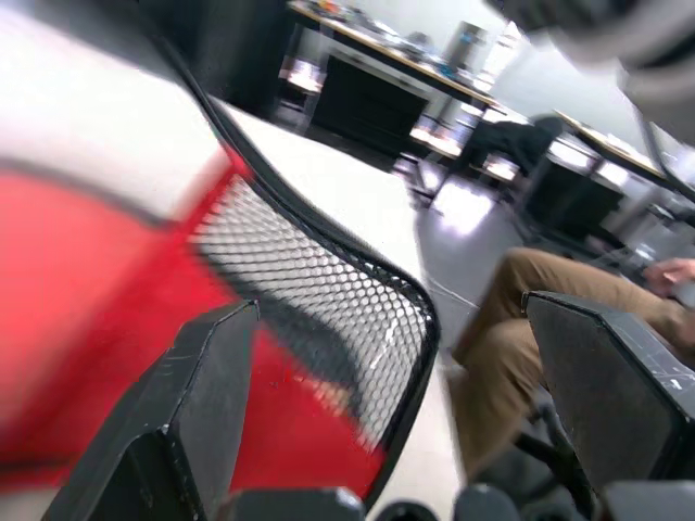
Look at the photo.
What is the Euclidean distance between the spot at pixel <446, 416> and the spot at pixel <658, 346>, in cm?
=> 16.7 cm.
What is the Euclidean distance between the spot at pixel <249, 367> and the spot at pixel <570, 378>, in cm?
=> 6.9 cm.
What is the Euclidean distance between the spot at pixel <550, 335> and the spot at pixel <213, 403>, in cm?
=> 7.4 cm.
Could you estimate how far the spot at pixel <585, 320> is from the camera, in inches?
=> 3.2 in.
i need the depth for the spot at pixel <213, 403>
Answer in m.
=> 0.074 m.
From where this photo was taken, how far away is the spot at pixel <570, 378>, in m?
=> 0.086 m.
